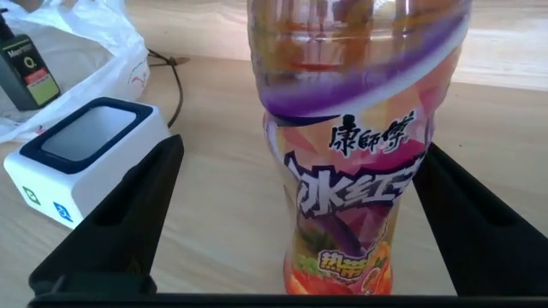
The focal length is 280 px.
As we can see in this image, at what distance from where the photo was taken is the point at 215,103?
15.84 inches

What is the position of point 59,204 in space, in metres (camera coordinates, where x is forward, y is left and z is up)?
(0.227, 0.175, -0.041)

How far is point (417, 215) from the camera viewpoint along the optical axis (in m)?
0.222

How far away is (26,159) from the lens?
0.756ft

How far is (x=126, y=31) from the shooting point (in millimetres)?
385

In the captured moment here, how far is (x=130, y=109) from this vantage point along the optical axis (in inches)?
11.01

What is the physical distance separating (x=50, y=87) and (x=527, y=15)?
0.685 meters

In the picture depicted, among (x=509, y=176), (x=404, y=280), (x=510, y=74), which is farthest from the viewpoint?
(x=510, y=74)

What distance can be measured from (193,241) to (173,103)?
258 millimetres

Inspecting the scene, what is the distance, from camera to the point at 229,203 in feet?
0.821

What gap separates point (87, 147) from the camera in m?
0.243

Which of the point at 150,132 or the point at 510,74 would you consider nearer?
the point at 150,132

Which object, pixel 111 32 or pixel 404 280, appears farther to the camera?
pixel 111 32

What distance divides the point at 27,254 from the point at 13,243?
0.077ft

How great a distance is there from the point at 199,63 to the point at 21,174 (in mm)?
364

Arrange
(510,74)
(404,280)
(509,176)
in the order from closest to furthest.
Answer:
(404,280)
(509,176)
(510,74)

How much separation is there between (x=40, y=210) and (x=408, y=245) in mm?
313

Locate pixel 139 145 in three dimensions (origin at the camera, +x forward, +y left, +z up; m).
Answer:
(0.261, 0.124, 0.008)

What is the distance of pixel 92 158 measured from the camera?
0.231m

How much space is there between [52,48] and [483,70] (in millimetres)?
700

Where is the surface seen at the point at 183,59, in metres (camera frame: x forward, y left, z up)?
(0.567, 0.182, 0.193)

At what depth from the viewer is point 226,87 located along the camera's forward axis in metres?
0.443
